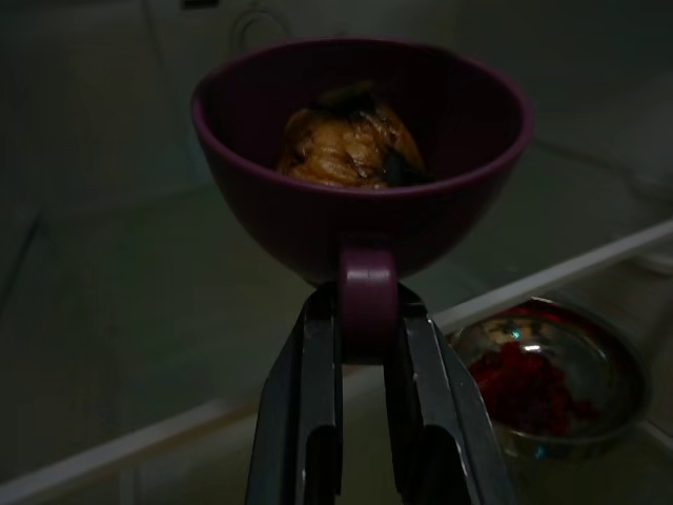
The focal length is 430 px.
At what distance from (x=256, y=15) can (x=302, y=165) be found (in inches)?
12.18

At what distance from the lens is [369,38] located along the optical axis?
17.0cm

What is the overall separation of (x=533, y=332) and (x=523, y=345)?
0.65 inches

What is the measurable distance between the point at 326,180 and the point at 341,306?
0.201ft

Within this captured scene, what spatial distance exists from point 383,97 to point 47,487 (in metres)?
0.186

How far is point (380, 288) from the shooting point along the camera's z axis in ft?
0.292

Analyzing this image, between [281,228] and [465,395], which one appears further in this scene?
[281,228]

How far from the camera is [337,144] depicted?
14.8cm

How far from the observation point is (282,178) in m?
0.098

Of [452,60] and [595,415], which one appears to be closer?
[452,60]

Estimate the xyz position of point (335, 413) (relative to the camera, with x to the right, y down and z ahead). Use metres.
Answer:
(-0.001, 0.026, 0.068)

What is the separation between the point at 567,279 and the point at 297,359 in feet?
0.646

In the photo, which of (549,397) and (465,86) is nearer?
(465,86)

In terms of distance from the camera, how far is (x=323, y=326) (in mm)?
85

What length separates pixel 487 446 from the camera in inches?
2.55

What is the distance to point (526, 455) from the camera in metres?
0.336

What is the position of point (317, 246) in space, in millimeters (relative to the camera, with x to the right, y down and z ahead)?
(-6, -1, 111)

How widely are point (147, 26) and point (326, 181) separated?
0.303 metres

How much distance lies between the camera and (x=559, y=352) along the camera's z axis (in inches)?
15.96

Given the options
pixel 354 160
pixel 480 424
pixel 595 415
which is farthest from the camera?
pixel 595 415

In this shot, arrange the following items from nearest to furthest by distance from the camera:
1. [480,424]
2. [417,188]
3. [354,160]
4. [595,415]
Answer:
[480,424], [417,188], [354,160], [595,415]

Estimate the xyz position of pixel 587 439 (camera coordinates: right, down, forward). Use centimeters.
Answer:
(19.2, 14.5, 33.0)

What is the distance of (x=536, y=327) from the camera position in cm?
42.0
